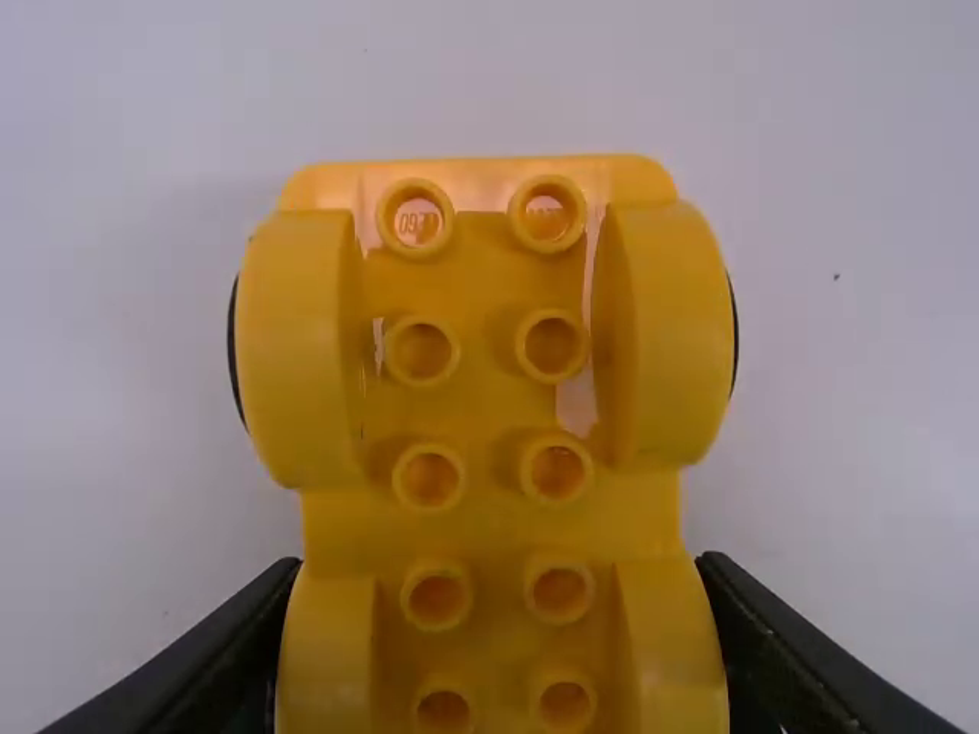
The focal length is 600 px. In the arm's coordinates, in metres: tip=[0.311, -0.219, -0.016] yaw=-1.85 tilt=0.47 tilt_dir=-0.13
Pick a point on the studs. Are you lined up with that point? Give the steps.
Studs: pixel (430, 479)
Spot straight below the gripper: (505, 589)
Offset right in the image: about -0.007 m
Offset up in the image: about 0.022 m
Image right, in the arm's axes = (cos(yaw), sin(yaw)) = (cos(-1.85), sin(-1.85)) = (-0.276, -0.961)
Image up, in the arm's axes = (-sin(yaw), cos(yaw)) = (0.961, -0.276)
Move = offset right * image right + offset up * image up = -0.007 * (-0.276, -0.961) + 0.022 * (0.961, -0.276) = (0.023, 0.001) m
Target = tip + move = (0.311, -0.219) + (0.023, 0.001) = (0.334, -0.218) m
Length of the move = sqrt(0.023^2 + 0.001^2) = 0.023 m
Lined up (within 0.02 m)? 0.023 >= 0.02, so no
